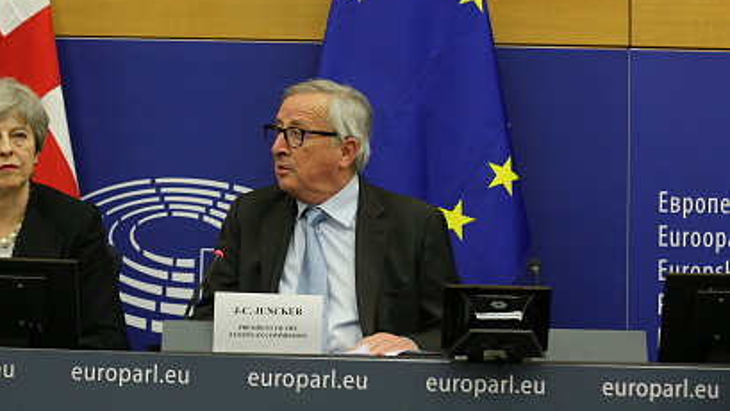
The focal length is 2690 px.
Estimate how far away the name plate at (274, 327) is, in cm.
562.1
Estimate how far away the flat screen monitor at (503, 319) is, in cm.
533.2
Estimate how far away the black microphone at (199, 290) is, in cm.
715.0
